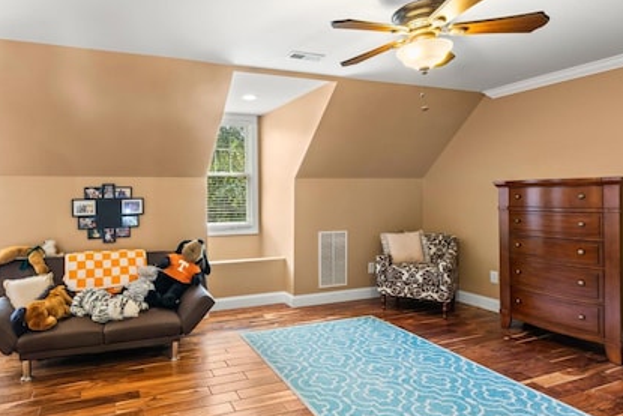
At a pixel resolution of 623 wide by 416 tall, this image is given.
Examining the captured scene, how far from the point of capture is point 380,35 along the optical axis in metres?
3.07

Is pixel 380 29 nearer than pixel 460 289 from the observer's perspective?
Yes

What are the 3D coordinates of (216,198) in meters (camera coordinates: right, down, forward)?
(-1.31, -0.13, 5.36)

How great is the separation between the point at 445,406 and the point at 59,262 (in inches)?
135

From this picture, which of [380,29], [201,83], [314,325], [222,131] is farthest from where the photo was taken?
[222,131]

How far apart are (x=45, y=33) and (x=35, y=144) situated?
129 centimetres

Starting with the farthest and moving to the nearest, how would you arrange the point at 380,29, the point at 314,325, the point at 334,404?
the point at 314,325
the point at 334,404
the point at 380,29

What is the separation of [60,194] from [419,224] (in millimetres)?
4538

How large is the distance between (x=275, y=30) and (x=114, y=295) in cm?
262

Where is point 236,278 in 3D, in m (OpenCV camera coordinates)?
(-0.93, 0.85, 4.84)

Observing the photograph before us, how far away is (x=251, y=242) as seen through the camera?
558 centimetres

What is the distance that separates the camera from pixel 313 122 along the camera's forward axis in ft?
14.7

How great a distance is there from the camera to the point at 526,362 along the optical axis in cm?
364

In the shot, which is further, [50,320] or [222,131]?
[222,131]

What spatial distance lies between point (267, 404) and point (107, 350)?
4.62ft

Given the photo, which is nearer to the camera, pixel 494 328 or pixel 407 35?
pixel 407 35

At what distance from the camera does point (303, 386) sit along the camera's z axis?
9.70 ft

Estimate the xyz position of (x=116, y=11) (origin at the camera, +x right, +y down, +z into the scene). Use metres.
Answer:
(-1.23, -1.24, 2.36)

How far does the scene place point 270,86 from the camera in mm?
4099

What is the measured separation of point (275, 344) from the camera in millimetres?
3713

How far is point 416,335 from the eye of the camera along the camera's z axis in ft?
13.6

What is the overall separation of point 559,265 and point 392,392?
2090 millimetres

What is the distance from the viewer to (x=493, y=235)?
5031mm
